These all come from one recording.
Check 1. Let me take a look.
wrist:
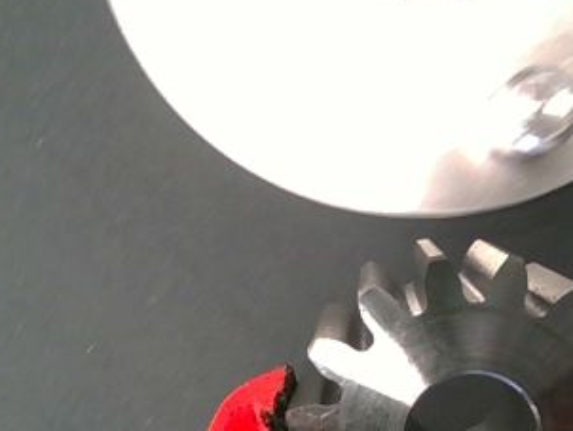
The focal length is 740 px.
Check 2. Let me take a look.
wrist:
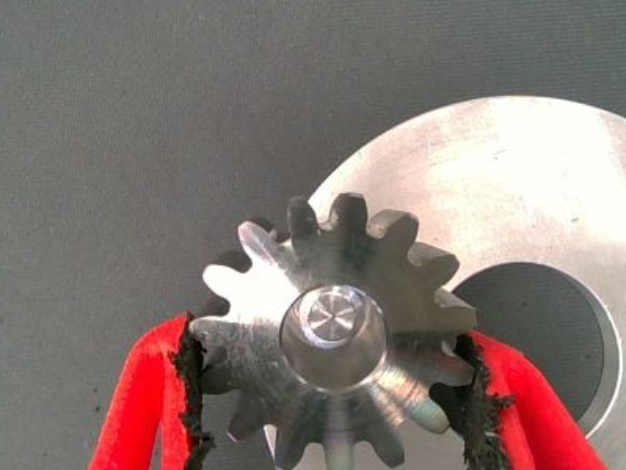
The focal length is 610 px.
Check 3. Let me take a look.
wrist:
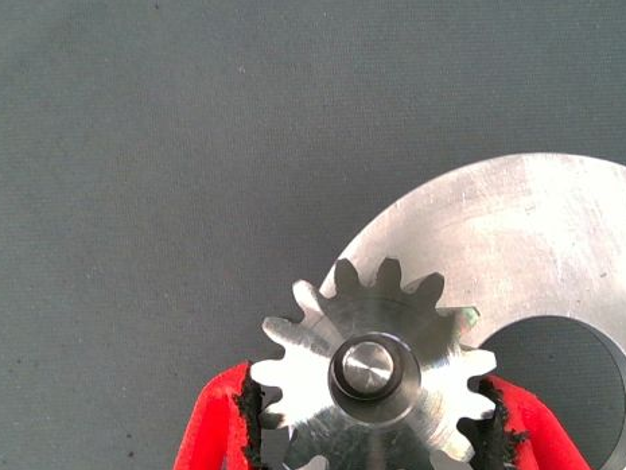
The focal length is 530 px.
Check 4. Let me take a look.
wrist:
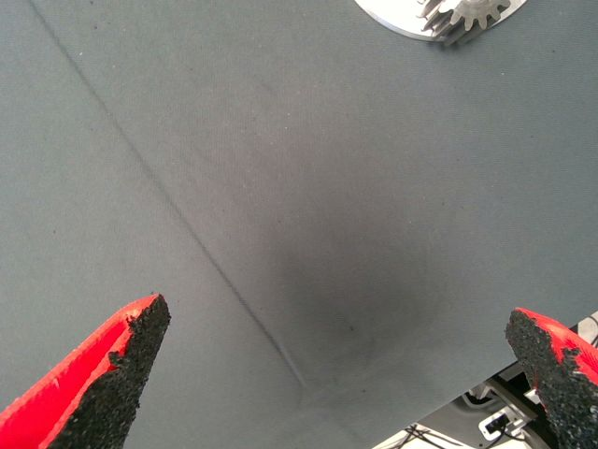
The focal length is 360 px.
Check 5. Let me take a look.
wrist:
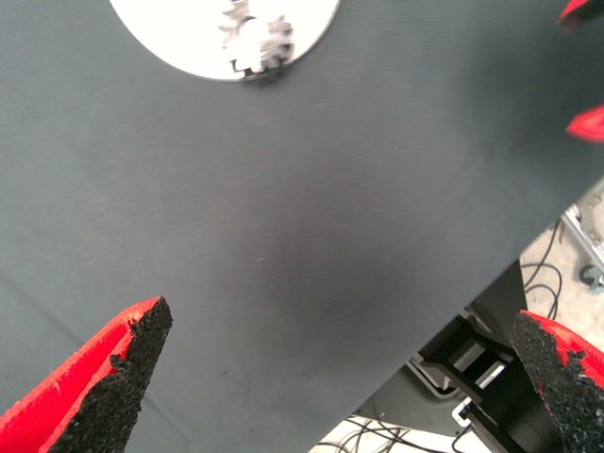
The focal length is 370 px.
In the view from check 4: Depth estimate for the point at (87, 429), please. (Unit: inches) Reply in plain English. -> It's about 2.5 inches away.
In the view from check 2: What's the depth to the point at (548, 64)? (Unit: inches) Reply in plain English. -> It's 6.6 inches away.
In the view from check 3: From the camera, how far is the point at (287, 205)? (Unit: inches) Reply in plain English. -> It's 5.6 inches away.
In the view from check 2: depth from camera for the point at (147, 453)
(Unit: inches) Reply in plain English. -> It's roughly 3.0 inches from the lens.
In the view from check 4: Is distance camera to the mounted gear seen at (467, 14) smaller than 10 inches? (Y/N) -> Y.
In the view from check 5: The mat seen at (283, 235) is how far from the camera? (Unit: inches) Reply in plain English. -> That's 9.2 inches.
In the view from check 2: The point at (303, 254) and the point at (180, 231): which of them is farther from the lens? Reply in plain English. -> The point at (180, 231), I'd say.
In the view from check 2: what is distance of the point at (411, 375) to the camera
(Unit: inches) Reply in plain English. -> Around 3.5 inches.
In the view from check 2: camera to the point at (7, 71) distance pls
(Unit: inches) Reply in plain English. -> The camera is 6.2 inches from the point at (7, 71).
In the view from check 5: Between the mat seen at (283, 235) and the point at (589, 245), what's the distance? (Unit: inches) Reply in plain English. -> Approximately 48.4 inches.
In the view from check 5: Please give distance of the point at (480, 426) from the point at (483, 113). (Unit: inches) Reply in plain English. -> approx 16.7 inches
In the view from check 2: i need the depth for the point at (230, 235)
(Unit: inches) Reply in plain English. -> I'd say 6.4 inches.
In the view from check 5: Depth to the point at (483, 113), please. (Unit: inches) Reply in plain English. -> Close to 9.6 inches.
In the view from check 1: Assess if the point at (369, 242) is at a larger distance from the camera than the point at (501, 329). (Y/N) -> Y.
